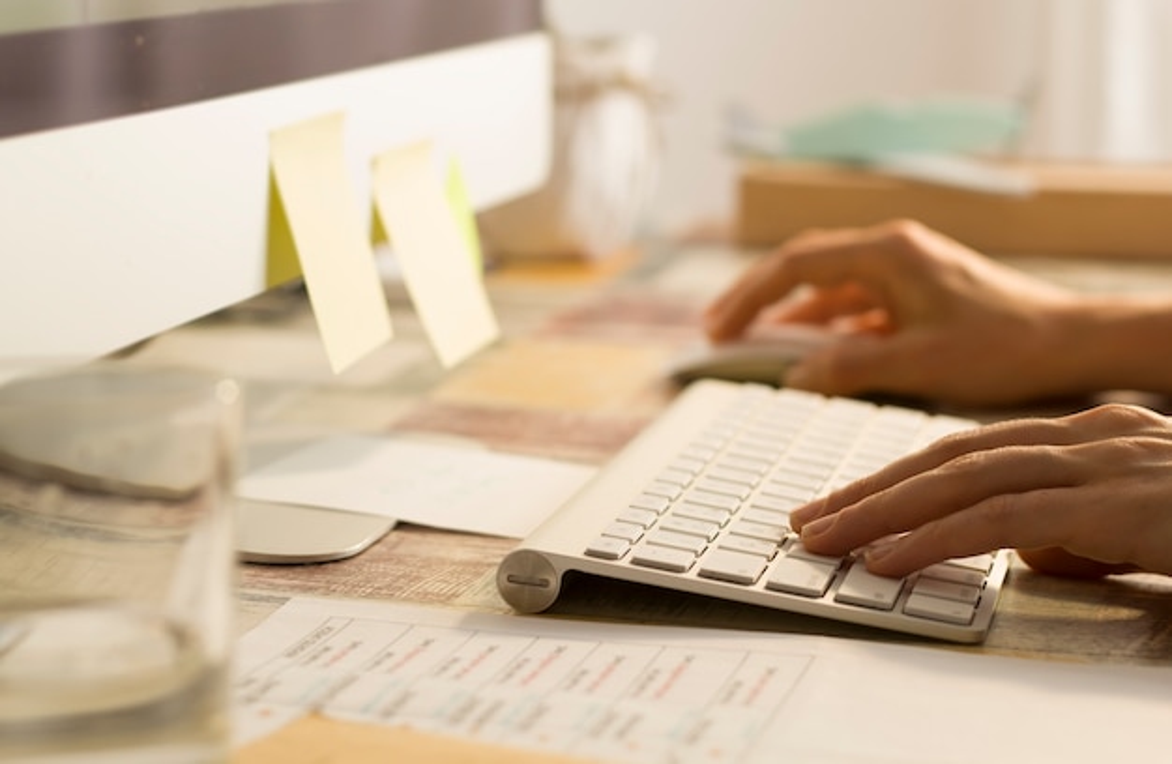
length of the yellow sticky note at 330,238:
7.3 cm
